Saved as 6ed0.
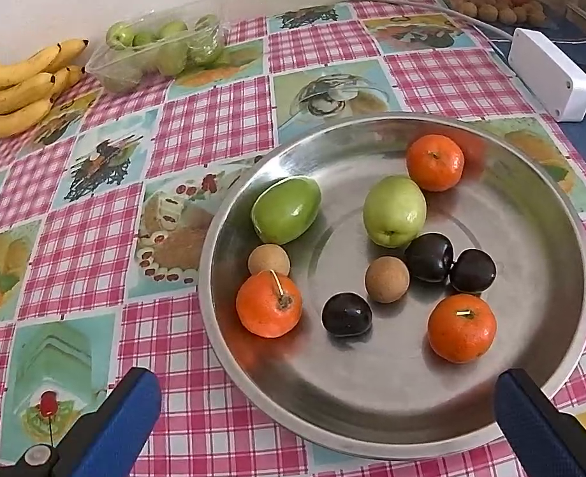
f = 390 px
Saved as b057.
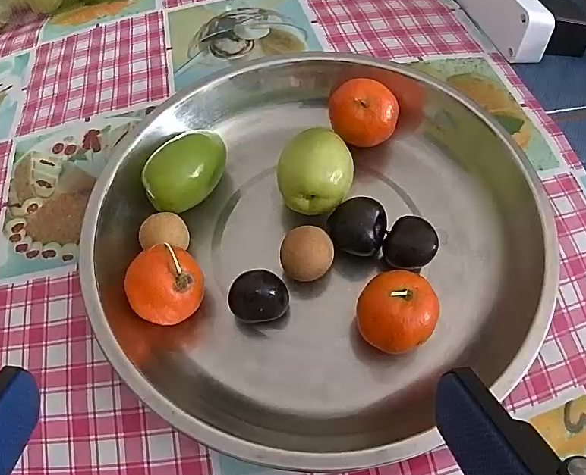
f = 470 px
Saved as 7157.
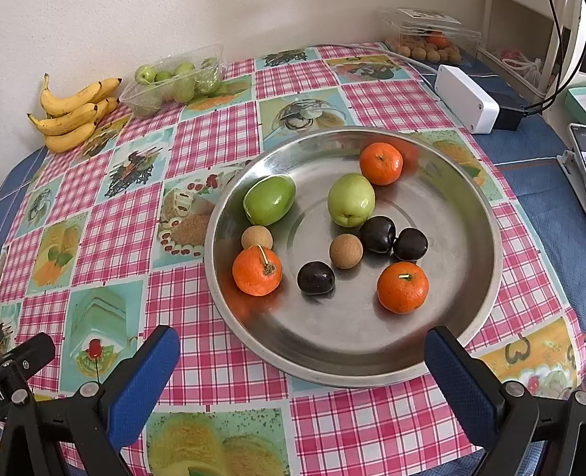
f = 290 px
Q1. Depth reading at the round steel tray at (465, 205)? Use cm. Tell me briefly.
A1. Maybe 21.4 cm.

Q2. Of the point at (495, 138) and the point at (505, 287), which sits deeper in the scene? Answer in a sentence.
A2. The point at (495, 138) is further away.

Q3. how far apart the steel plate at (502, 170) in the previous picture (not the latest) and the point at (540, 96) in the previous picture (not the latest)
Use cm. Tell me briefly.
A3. Roughly 12.0 cm.

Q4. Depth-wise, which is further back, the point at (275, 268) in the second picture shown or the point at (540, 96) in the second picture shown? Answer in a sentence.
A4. The point at (540, 96) in the second picture shown is further away.

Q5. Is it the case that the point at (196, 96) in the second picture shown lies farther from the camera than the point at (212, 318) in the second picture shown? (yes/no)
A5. Yes.

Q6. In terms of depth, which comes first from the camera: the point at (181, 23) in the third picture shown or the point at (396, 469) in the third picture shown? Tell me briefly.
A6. Closer: the point at (396, 469) in the third picture shown

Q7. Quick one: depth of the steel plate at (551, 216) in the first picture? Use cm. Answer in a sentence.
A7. The camera is 20.9 cm from the steel plate at (551, 216) in the first picture.

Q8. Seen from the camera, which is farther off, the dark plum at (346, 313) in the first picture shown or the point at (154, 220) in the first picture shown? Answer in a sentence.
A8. I think the point at (154, 220) in the first picture shown.

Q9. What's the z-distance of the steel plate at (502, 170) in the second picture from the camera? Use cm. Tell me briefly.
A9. Approximately 23.5 cm.

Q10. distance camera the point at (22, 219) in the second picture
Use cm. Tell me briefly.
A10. Depth: 25.6 cm.

